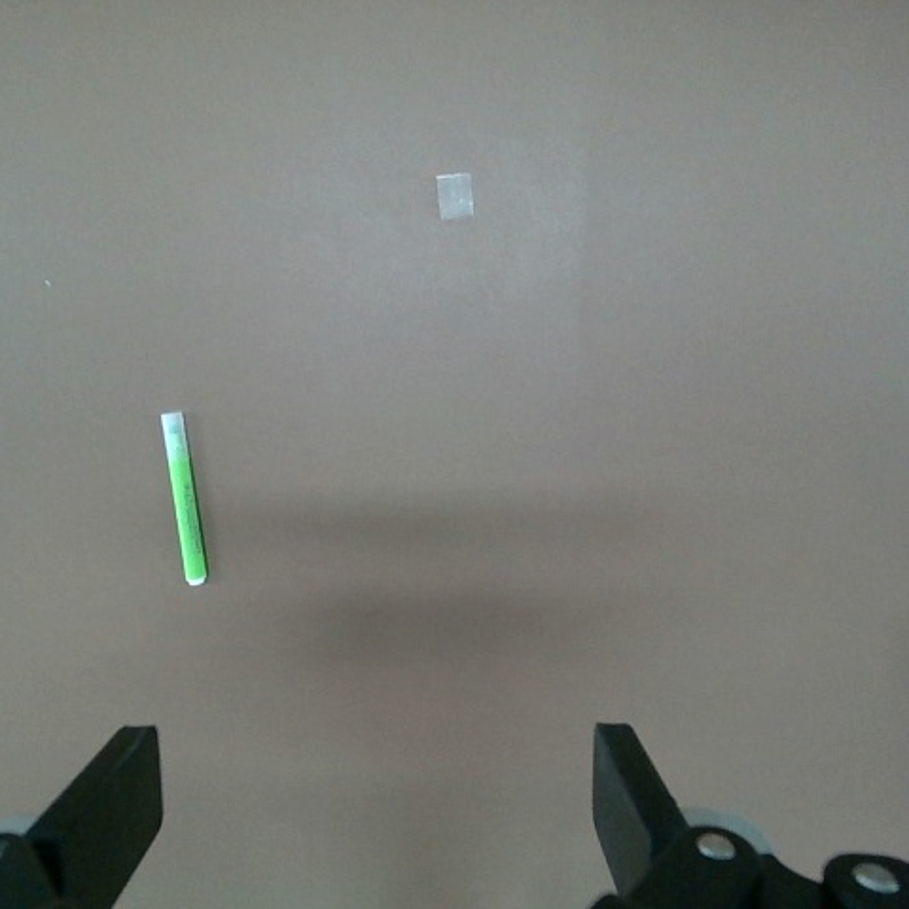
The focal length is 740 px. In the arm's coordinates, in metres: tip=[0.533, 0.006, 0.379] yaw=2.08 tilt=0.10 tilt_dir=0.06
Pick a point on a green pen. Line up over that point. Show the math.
Green pen: at (173, 421)
Where the gripper would land: (433, 452)
Offset right in the picture ≈ -0.192 m
Offset up in the picture ≈ 0.027 m
Picture right, in the arm's axes = (cos(yaw), sin(yaw)) = (cos(2.08), sin(2.08)) = (-0.487, 0.873)
Picture up, in the arm's axes = (-sin(yaw), cos(yaw)) = (-0.873, -0.487)
Move = offset right · picture right + offset up · picture up = -0.192 · (-0.487, 0.873) + 0.027 · (-0.873, -0.487) = (0.070, -0.181) m
New position = tip + move = (0.533, 0.006) + (0.070, -0.181) = (0.603, -0.175) m
Distance to move = √(0.070² + (-0.181)²) = 0.194 m
Already lined up (within 0.02 m)? 0.194 ≥ 0.02, so no
